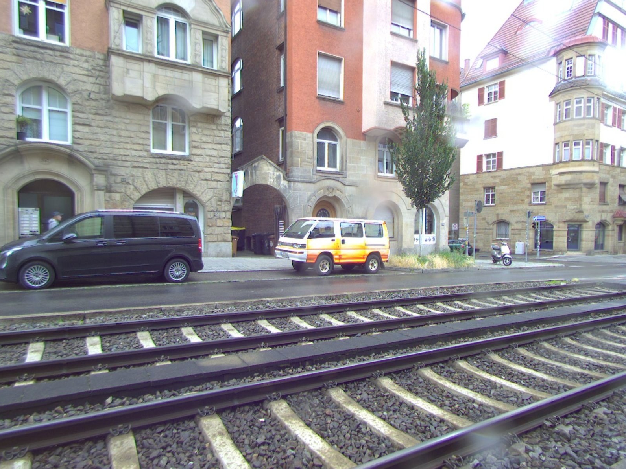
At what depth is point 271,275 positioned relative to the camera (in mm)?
12278

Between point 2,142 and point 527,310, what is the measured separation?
50.3 ft

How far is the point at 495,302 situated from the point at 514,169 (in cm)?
3196

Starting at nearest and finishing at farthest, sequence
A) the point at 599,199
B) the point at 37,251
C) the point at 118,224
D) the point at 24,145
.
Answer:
the point at 37,251
the point at 118,224
the point at 24,145
the point at 599,199

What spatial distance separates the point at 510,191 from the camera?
3712cm

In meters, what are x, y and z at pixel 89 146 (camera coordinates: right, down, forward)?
(-7.86, -2.96, 13.37)

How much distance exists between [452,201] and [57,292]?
4372 cm

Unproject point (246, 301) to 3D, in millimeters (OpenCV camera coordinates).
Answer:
(-1311, 1260, 7572)

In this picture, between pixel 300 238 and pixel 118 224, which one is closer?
pixel 118 224

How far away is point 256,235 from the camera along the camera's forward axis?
1939 centimetres

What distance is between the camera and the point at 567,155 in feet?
107

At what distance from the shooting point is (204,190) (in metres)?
15.6

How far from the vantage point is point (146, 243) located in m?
10.1

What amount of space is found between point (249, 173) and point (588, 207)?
3088 centimetres

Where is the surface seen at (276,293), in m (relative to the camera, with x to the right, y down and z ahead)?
(-0.82, 1.26, 8.46)

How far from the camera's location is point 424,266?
15838mm

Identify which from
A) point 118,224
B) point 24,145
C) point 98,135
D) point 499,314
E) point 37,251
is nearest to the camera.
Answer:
point 499,314

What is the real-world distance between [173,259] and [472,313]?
7516 mm

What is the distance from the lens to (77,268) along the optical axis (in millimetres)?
9263

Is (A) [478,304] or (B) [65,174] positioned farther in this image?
(B) [65,174]

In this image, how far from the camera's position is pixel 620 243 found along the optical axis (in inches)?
1458

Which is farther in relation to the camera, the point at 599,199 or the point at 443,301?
the point at 599,199

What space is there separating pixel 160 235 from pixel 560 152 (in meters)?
34.4
